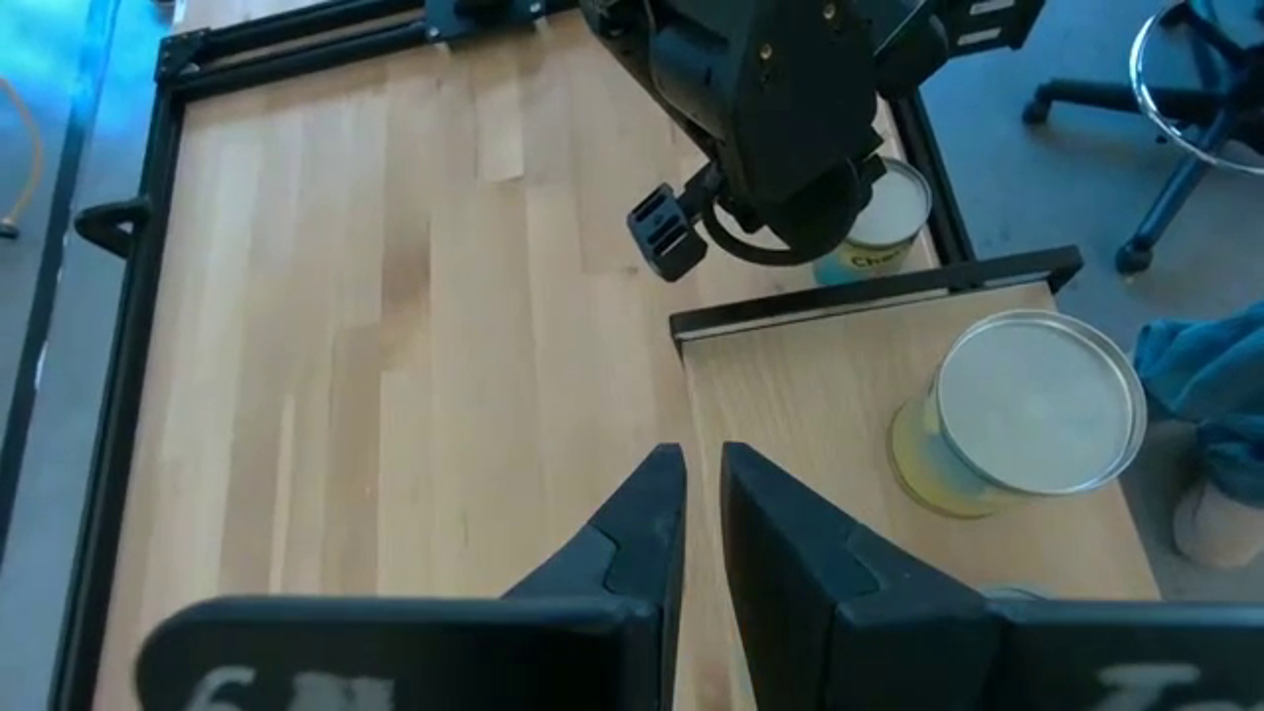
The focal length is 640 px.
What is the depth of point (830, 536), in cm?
7.1
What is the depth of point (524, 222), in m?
0.585
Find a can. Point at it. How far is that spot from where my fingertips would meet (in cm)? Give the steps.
Where the fingertips would meet: pixel (696, 473), depth ≈ 11.0 cm
Can: pixel (1020, 431), depth ≈ 22.8 cm
Ahead = object depth − fingertip depth = 22.8 − 11.0 = 11.8 cm
Right of the fingertips ≈ 12.8 cm
Down from the fingertips ≈ 0.6 cm
Distance = √(ahead² + right² + down²) = √(11.8² + 12.8² + 0.6²) = 17.4 cm
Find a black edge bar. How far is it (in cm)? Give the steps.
Location: (1051, 265)
Edge pixels: (670, 328), (1082, 265)
Apparent size = √((1082 − 670)² + (328 − 265)²) = 417 px
True size ≈ 20.5 cm
Depth = focal length × true size ÷ apparent size = 640 × 20.5 ÷ 417 = 31.5 cm
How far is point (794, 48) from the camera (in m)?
0.212
